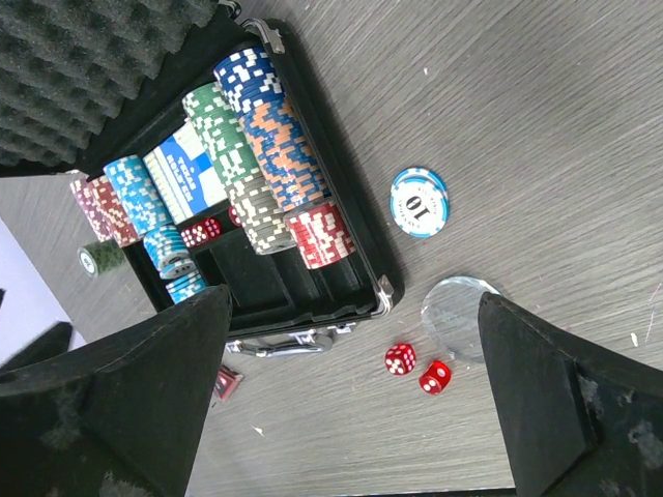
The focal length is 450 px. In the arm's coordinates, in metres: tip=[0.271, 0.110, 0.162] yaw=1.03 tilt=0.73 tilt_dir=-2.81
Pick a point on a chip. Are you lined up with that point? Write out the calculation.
Chip: at (420, 202)
Where the gripper would land if lowered vertically: (499, 188)
Error right in the picture ≈ -0.048 m
Error up in the picture ≈ -0.016 m
Picture right, in the arm's axes = (cos(yaw), sin(yaw)) = (cos(1.03), sin(1.03)) = (0.515, 0.857)
Picture up, in the arm's axes = (-sin(yaw), cos(yaw)) = (-0.857, 0.515)
Move = error right × picture right + error up × picture up = -0.048 × (0.515, 0.857) + (-0.016) × (-0.857, 0.515) = (-0.011, -0.049) m
Goal = tip + move = (0.271, 0.110) + (-0.011, -0.049) = (0.260, 0.061) m
Length of the move = √((-0.011)² + (-0.049)²) = 0.050 m
Lined up (within 0.02 m)? 0.050 ≥ 0.02, so no
